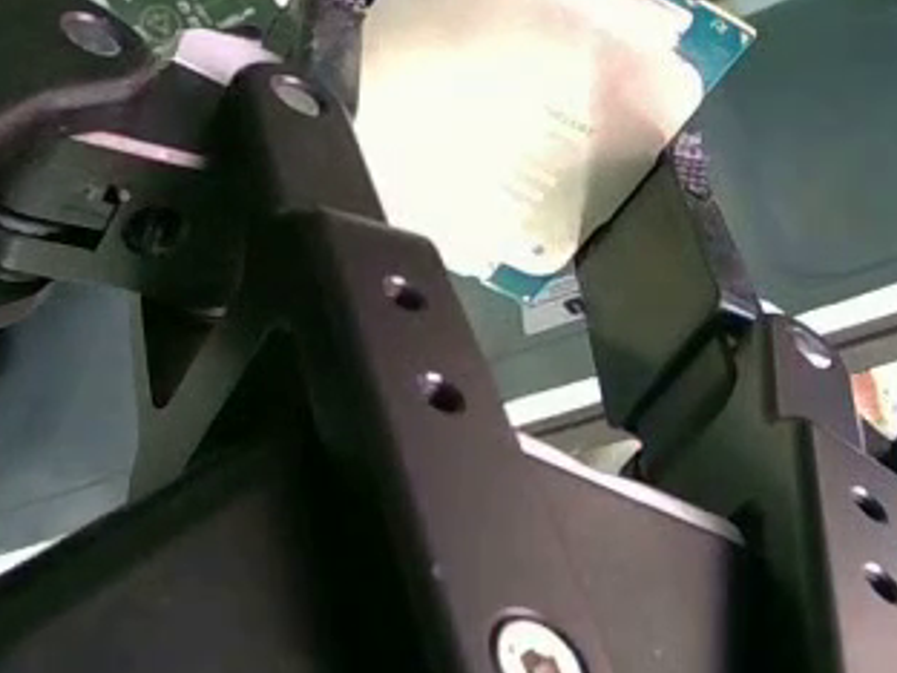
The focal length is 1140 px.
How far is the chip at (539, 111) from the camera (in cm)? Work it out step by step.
Actual size ≈ 4.2 cm
Opposite edges: (365, 11), (642, 171)
Apparent size = √((642 − 365)² + (171 − 11)²) = 320 px
Distance from the camera = focal length × actual size ÷ apparent size = 1140 × 4.2 ÷ 320 = 15.0 cm
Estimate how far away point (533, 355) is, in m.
0.255
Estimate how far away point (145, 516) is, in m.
0.070
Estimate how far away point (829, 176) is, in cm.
26.3
